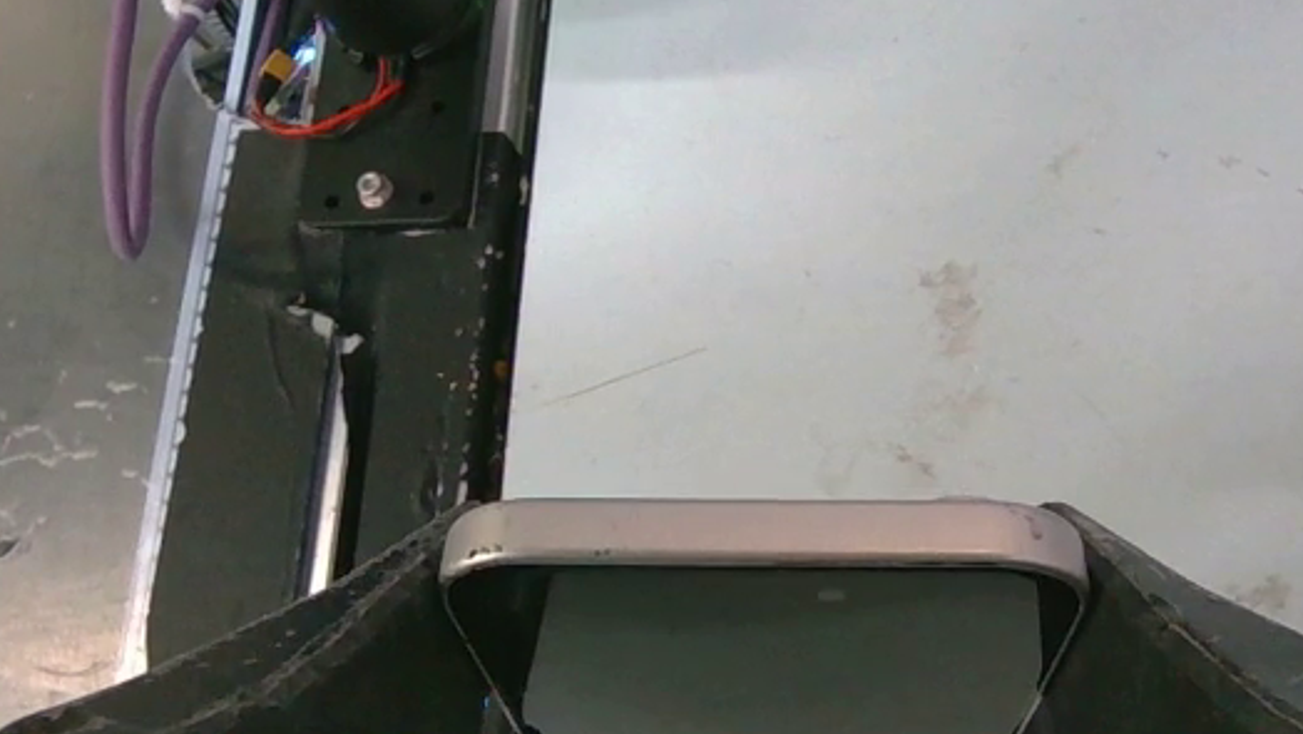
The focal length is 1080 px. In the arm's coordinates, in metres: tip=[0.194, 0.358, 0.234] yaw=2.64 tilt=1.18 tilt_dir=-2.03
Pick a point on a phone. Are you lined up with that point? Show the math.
Phone: at (769, 665)
Spot straight below the gripper: (762, 523)
Gap right in the image ≈ 0.002 m
Gap up in the image ≈ -0.021 m
Image right, in the arm's axes = (cos(yaw), sin(yaw)) = (cos(2.64), sin(2.64)) = (-0.877, 0.481)
Image up, in the arm's axes = (-sin(yaw), cos(yaw)) = (-0.481, -0.877)
Move = gap right × image right + gap up × image up = 0.002 × (-0.877, 0.481) + (-0.021) × (-0.481, -0.877) = (0.008, 0.019) m
New position = tip + move = (0.194, 0.358) + (0.008, 0.019) = (0.202, 0.377) m
Length of the move = √(0.008² + 0.019²) = 0.021 m
Lined up (within 0.02 m)? 0.021 ≥ 0.02, so no
